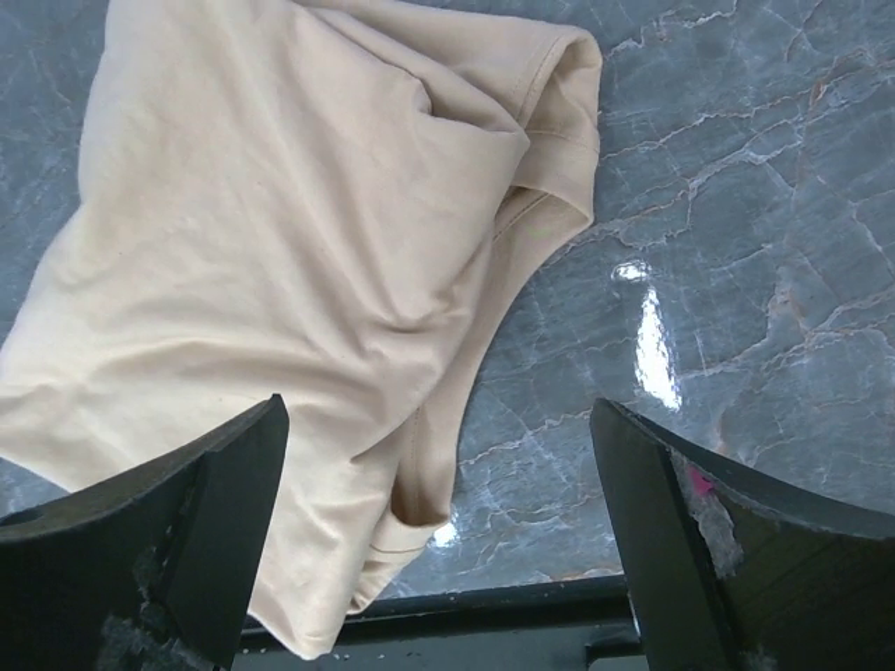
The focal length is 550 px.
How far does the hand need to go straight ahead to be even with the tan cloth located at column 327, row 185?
11.2 cm.

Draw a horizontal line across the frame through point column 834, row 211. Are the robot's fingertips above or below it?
Below.

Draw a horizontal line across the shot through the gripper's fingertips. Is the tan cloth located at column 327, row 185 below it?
No.

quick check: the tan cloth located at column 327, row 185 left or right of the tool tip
Left.

